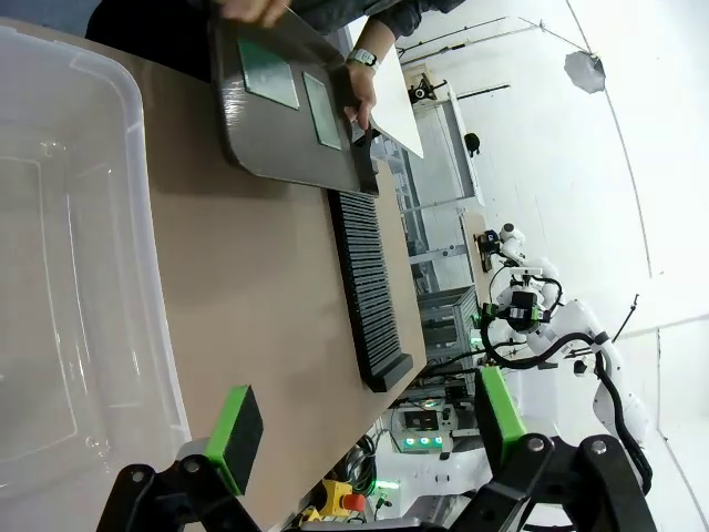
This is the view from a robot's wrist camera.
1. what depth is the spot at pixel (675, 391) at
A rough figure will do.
approx. 3.1 m
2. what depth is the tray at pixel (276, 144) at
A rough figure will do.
approx. 0.5 m
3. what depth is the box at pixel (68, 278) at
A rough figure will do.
approx. 0.3 m
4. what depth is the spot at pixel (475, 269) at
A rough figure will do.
approx. 2.5 m
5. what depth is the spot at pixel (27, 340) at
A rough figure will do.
approx. 0.2 m
